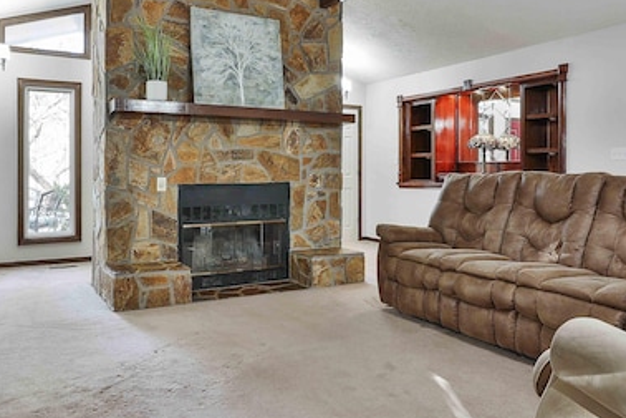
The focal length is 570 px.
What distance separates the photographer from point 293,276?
5261mm

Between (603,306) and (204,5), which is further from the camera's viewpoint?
(204,5)

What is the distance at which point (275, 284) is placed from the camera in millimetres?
5114

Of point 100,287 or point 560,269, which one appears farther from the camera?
point 100,287

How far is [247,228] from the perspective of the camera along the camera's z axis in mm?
5158

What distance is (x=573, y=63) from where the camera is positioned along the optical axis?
5740mm

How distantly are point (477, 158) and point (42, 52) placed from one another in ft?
17.2

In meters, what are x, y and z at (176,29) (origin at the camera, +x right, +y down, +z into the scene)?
(-1.17, -1.53, 4.76)

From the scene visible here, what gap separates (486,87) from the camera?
6705 mm

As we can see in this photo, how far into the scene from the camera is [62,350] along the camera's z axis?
10.6 ft

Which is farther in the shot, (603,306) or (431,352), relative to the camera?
(431,352)

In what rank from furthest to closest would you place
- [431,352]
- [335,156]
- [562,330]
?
[335,156] > [431,352] > [562,330]

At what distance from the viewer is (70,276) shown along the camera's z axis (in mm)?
5483

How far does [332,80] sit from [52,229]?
349cm

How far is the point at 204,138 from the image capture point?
4.81 m

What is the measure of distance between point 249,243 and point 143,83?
5.45 feet

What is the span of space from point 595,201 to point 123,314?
3.19 meters

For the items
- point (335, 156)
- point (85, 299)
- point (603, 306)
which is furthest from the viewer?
point (335, 156)

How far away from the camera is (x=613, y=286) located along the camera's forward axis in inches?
111

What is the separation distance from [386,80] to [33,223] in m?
5.03

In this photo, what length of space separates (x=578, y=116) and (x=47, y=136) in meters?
5.54

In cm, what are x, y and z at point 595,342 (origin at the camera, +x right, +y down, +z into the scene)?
(79, 37, 167)

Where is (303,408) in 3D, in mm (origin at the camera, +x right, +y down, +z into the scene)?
(-43, 851, 2486)
